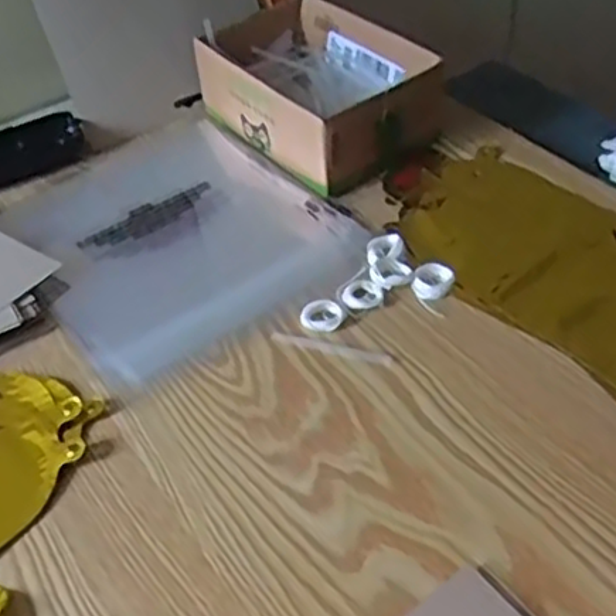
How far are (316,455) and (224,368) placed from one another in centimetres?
9.2

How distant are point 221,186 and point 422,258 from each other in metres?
0.177

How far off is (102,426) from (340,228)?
232 mm

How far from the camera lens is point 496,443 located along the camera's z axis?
47.8cm

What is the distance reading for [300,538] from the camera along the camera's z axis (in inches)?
17.53

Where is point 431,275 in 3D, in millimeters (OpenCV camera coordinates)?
(84, -22, 577)

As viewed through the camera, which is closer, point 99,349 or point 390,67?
point 99,349

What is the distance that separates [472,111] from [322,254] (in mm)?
209

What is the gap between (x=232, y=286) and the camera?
0.591m

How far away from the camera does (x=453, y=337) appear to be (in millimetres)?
542

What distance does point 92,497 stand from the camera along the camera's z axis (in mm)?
473

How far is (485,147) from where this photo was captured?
27.14 inches

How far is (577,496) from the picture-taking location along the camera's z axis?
0.449m

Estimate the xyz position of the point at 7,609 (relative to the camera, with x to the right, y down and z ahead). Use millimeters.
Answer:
(-153, 153, 428)

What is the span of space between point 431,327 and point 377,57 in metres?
0.286

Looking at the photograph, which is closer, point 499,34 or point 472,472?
point 472,472

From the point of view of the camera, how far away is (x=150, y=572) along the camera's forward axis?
1.435 feet

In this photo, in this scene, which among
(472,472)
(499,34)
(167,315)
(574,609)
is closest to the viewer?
(574,609)

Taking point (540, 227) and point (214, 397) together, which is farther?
point (540, 227)

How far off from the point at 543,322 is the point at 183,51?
429 mm

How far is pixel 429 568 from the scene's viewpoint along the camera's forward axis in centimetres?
42.8

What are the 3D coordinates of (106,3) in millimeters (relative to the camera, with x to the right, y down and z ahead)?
(-175, -266, 733)

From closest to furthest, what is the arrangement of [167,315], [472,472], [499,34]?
[472,472] < [167,315] < [499,34]
